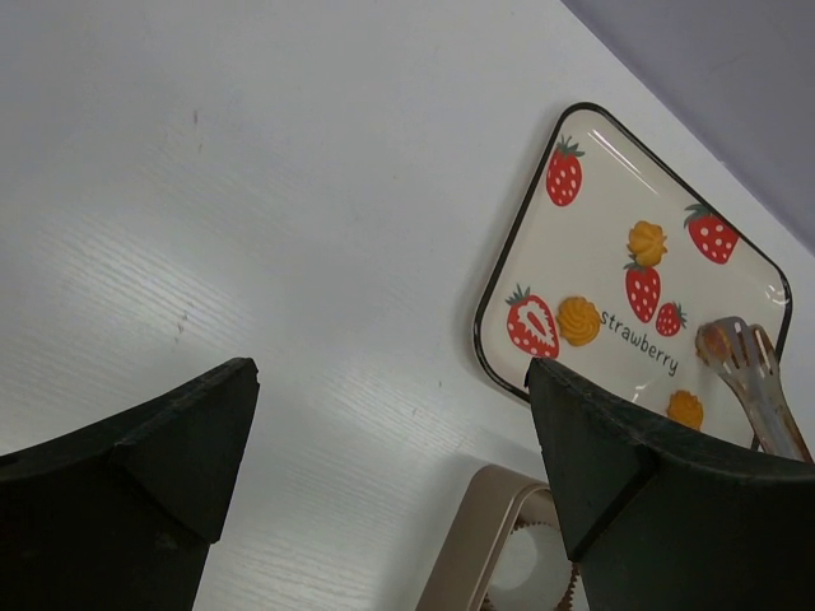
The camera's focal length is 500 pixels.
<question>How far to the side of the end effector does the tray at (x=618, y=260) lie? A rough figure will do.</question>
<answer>Right 8 inches.</answer>
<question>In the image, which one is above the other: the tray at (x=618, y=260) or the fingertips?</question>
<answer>The tray at (x=618, y=260).</answer>
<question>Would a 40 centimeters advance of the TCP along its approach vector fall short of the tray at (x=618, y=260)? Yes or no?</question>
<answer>No.</answer>
